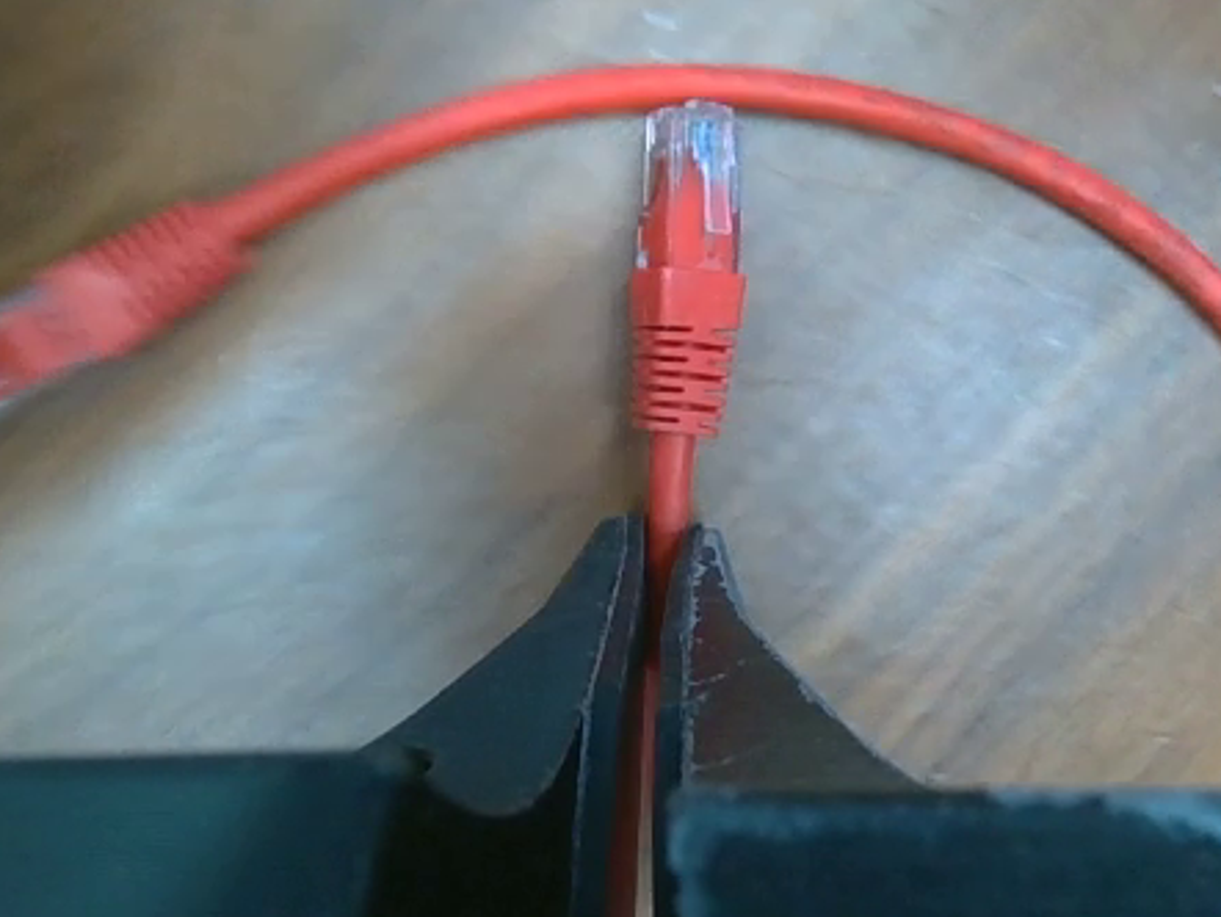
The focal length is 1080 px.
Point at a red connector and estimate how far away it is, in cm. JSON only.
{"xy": [111, 294], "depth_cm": 13.5}
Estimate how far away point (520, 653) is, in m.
0.097
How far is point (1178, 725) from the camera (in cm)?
16.9
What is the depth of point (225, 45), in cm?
14.4
